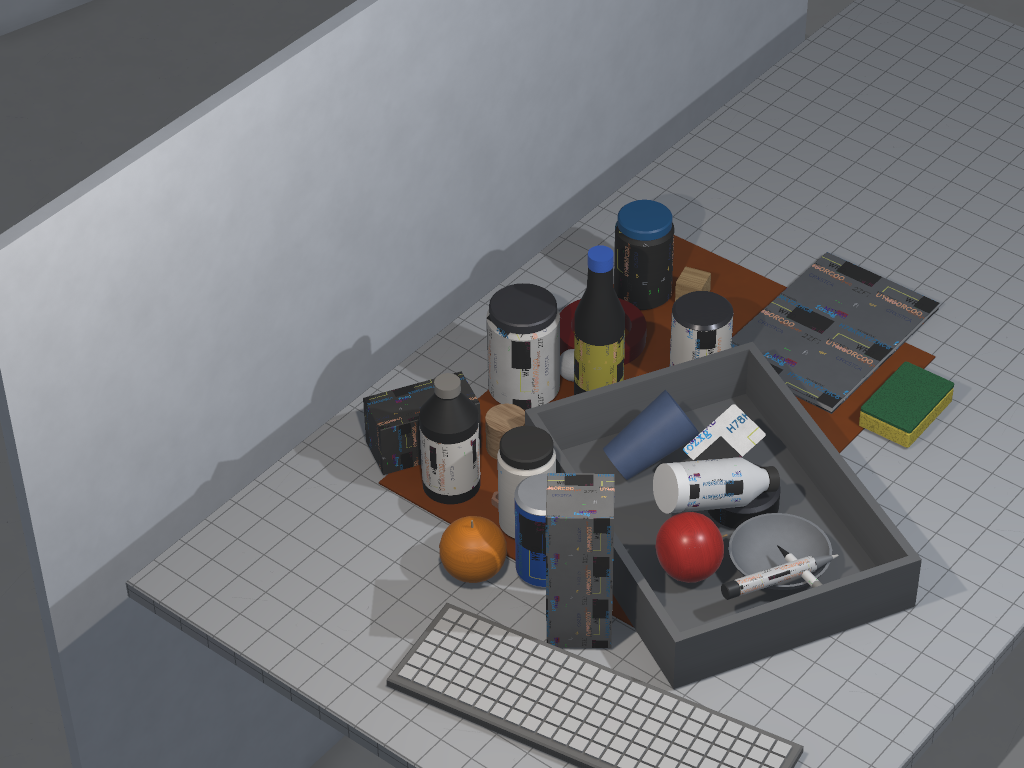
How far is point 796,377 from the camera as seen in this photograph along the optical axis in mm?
2996

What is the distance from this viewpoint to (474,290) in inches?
133.82

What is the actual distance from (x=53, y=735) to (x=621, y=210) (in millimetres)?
1256

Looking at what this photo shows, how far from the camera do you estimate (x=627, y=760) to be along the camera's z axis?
2.546 m

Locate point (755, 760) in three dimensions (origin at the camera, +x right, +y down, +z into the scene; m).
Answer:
(0.254, 0.393, 2.545)

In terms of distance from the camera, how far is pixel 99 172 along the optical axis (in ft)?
8.806

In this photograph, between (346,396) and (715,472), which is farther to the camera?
(346,396)

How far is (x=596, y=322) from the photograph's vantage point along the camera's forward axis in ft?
9.401

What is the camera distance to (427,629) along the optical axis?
2.691 metres

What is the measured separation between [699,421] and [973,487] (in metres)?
0.335

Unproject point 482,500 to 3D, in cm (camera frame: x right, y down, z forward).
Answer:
(-3.5, 13.6, 285.7)

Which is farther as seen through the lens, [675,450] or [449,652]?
[675,450]

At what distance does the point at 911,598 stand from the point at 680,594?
256 mm

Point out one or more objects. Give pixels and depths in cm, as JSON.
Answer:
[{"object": "jar", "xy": [523, 345], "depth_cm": 289.8}, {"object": "card", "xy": [725, 437], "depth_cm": 284.3}]

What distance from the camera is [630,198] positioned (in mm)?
3290

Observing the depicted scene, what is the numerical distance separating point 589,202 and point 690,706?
1134mm

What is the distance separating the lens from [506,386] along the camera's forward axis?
2.948m

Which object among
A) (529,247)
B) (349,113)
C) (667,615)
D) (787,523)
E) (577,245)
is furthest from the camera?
(529,247)
